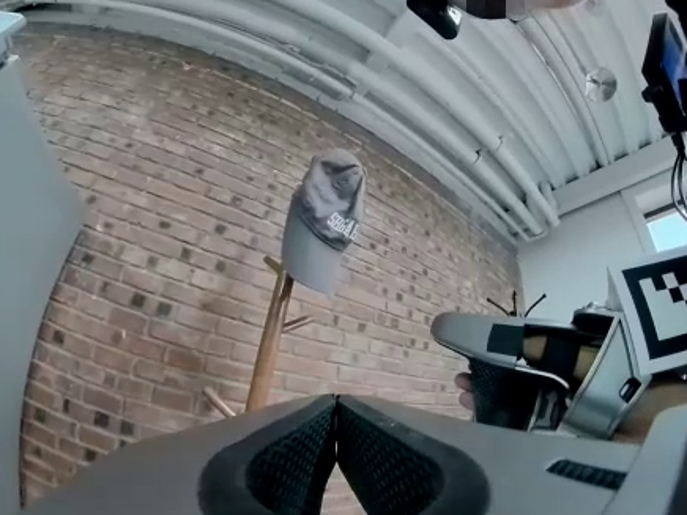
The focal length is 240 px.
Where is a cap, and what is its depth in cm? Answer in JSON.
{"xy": [325, 211], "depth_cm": 36.5}
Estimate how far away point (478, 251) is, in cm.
151.0
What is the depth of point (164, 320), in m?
0.59
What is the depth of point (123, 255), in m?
0.57
